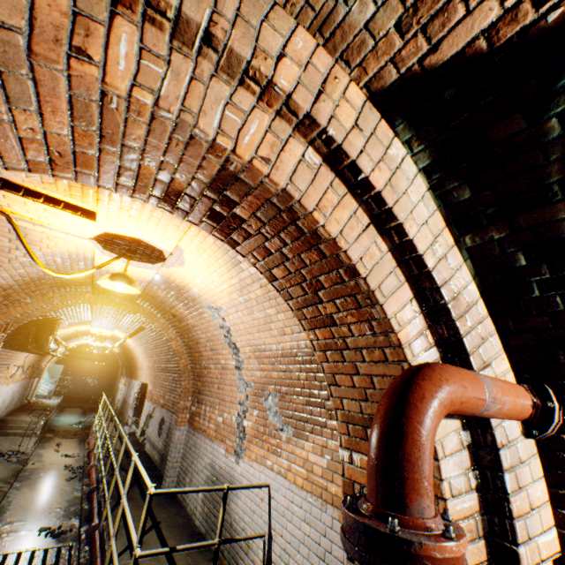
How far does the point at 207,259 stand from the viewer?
3.54 metres

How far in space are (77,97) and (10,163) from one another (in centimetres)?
57

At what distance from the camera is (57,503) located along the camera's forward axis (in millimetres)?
7105

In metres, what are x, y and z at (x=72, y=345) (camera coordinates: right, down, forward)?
(-13.80, 4.15, 18.59)

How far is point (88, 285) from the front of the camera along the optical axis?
573 centimetres

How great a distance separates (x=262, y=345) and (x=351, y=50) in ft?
10.8

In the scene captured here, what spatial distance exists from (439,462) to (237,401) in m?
3.88

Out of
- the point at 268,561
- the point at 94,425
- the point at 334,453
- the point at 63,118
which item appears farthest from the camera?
the point at 94,425

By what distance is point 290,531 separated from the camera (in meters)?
3.05

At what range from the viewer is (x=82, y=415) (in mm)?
19688

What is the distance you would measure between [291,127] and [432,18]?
0.72 m

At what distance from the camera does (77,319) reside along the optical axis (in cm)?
965

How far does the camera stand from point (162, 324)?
682 centimetres

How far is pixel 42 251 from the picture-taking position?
12.4ft

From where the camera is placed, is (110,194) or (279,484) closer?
(110,194)

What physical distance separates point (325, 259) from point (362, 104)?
0.79 metres

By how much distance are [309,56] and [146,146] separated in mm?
822

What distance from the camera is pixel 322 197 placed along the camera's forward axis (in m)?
1.33

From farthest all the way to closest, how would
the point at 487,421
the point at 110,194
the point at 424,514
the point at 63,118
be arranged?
1. the point at 110,194
2. the point at 487,421
3. the point at 63,118
4. the point at 424,514

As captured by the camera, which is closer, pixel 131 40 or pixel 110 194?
pixel 131 40

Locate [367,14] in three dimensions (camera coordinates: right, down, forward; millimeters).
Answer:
(377, -1185, 1249)

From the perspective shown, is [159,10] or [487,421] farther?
[487,421]

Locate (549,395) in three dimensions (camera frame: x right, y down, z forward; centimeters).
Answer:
(143, 60, 151)
